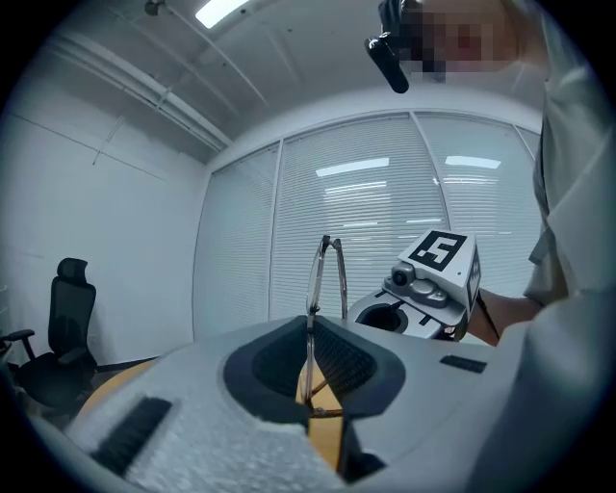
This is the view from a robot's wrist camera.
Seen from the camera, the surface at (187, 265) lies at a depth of 1385 millimeters.
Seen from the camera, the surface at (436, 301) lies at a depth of 104 millimeters.
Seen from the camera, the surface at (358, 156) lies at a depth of 880 millimeters.
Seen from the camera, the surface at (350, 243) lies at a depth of 807 millimeters.
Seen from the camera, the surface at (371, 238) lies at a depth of 769 millimeters.
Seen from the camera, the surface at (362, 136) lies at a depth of 896 millimeters.
